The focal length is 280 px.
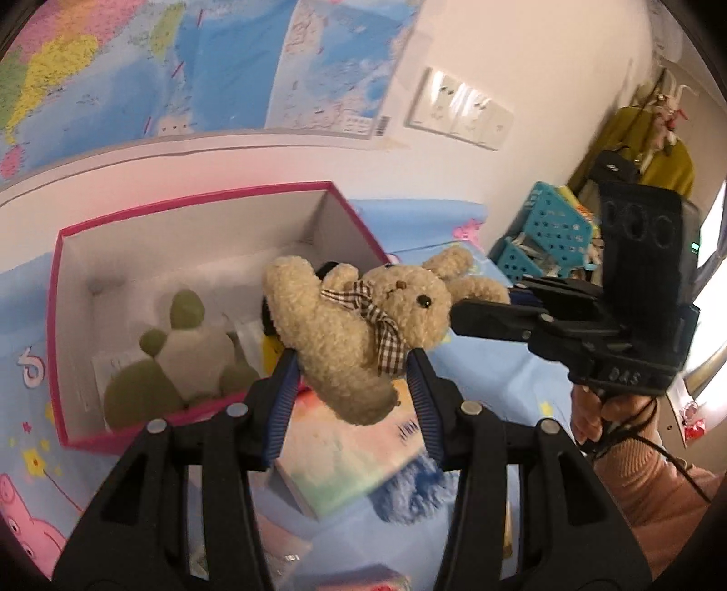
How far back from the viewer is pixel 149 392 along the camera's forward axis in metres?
0.135

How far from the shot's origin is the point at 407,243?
443 mm

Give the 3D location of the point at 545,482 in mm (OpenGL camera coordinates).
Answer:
(44, -44, -40)

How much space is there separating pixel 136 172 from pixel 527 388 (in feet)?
1.714

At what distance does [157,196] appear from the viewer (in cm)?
22.0

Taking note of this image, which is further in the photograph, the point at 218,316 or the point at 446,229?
the point at 446,229

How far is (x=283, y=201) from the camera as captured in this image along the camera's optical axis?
26.9 centimetres

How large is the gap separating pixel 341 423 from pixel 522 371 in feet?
0.958

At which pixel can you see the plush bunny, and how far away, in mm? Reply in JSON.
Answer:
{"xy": [359, 328], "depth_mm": 118}

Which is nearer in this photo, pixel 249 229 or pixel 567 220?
pixel 249 229

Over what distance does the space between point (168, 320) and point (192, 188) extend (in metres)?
0.133

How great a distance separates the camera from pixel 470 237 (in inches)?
22.28

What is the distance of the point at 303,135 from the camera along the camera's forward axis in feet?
0.855

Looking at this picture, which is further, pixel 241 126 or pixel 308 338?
pixel 241 126

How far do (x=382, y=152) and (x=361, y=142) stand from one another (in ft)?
0.124

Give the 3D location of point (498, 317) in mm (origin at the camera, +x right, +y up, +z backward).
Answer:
(67, -14, -116)

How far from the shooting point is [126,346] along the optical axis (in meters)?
0.190

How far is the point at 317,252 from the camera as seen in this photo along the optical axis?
0.338 meters
